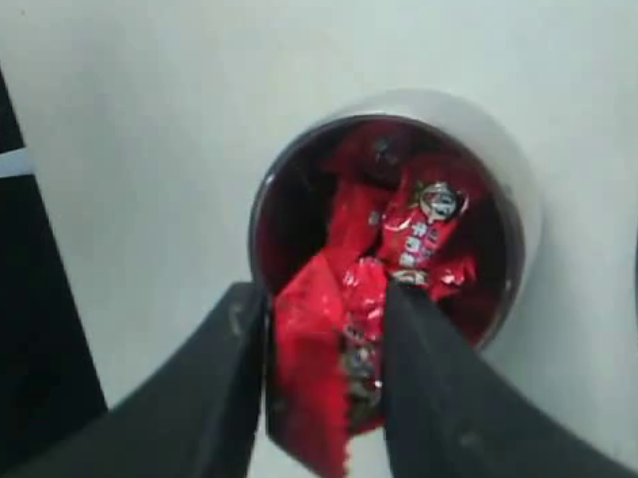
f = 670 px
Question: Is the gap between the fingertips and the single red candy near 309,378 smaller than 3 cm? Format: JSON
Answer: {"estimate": true}

